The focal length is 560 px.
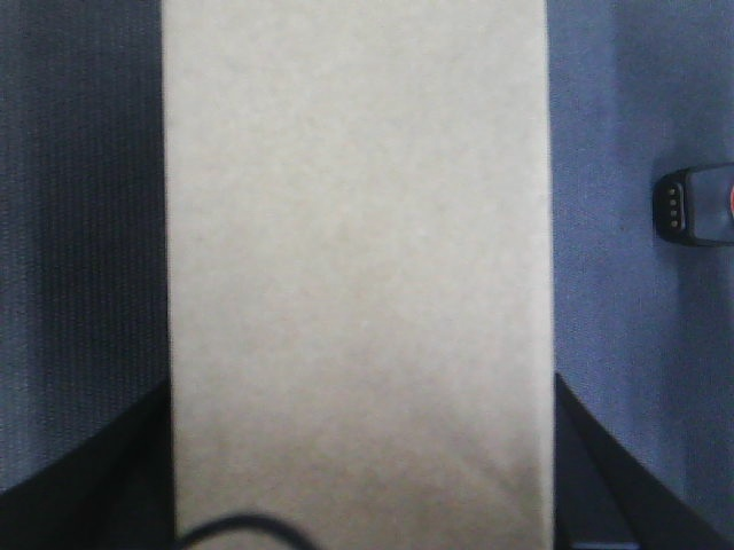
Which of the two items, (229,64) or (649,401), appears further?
(649,401)

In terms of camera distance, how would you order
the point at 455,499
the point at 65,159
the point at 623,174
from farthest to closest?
1. the point at 623,174
2. the point at 65,159
3. the point at 455,499

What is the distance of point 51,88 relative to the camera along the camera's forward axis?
208 millimetres

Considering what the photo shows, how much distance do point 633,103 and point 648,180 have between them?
0.046m

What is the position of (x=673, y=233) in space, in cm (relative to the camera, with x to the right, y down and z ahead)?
(18.5, -1.0, 33.3)

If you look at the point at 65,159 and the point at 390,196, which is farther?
the point at 65,159

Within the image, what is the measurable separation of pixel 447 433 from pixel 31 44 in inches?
8.17

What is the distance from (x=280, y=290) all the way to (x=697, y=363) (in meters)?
0.360

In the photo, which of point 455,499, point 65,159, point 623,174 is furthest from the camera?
point 623,174

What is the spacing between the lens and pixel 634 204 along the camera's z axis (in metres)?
0.332

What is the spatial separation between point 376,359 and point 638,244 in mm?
303

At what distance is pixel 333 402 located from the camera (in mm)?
77

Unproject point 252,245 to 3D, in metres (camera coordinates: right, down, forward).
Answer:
(-0.014, -0.001, 0.079)

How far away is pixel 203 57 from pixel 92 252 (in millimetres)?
154

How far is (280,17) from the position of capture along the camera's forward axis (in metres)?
0.081

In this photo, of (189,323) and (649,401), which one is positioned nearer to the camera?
(189,323)

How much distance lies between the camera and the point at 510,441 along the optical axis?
0.076 metres

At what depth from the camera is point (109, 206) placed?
8.44 inches

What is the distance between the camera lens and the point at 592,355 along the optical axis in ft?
1.032

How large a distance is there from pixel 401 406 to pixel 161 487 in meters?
0.039

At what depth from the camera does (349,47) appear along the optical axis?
80 millimetres

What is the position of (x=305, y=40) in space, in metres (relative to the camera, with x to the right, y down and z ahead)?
(-0.007, -0.030, 0.080)

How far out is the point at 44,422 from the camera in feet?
0.670
